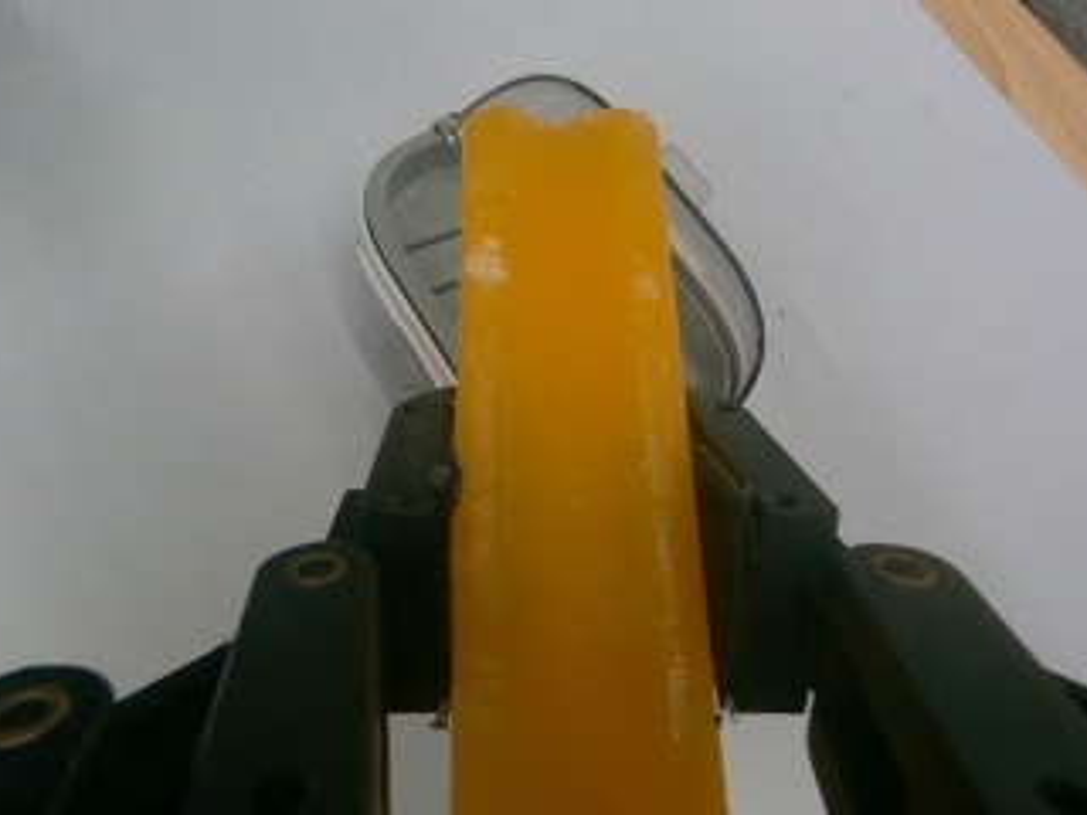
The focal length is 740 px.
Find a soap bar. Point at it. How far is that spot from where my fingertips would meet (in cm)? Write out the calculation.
Where the fingertips would meet: pixel (559, 450), depth ≈ 11.2 cm
Soap bar: pixel (585, 714), depth ≈ 7.6 cm
Ahead = object depth - fingertip depth = 7.6 - 11.2 = -3.6 cm
Right of the fingertips ≈ 0.0 cm
Down from the fingertips ≈ 2.5 cm
Distance = √(ahead² + right² + down²) = √((-3.6)² + 0.0² + 2.5²) = 4.4 cm
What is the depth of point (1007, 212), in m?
0.272
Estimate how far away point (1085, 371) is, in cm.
25.4
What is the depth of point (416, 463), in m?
0.085
